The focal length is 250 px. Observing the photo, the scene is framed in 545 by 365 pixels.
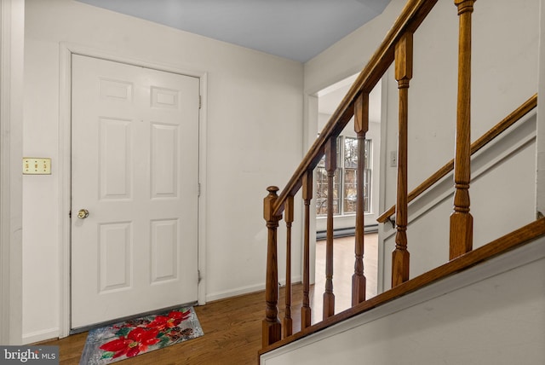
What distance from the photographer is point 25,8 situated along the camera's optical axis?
5.91ft

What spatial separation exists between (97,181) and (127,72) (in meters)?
0.93

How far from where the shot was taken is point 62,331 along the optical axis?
1902mm

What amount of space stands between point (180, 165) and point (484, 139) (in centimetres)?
218

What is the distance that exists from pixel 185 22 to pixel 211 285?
2.40m

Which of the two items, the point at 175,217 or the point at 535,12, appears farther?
the point at 175,217

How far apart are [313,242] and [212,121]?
1737 mm

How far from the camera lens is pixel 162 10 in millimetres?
2051

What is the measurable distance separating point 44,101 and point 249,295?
239 cm

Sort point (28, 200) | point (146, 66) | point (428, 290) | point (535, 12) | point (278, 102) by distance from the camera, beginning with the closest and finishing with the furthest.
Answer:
point (428, 290), point (535, 12), point (28, 200), point (146, 66), point (278, 102)

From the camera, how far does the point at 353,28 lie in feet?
7.45

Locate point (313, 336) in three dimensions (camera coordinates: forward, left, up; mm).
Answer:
(1011, -164, -610)

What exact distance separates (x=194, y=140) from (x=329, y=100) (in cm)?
279

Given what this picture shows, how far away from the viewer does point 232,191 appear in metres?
2.59

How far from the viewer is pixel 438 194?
1566 millimetres

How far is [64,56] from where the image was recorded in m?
1.90

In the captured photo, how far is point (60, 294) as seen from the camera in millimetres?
1912

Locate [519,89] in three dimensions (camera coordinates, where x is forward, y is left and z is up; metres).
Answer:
(1.27, -1.23, 0.46)

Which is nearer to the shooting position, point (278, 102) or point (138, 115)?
point (138, 115)

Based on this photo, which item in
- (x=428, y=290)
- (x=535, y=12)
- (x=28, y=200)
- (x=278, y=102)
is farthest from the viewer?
(x=278, y=102)

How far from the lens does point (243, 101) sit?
8.61 feet

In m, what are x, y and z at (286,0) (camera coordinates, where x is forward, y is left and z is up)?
(1.93, -0.11, 1.38)
